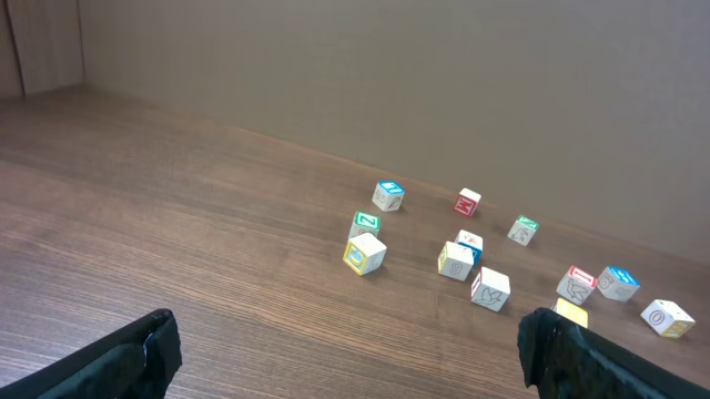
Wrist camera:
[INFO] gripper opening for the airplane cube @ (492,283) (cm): 4
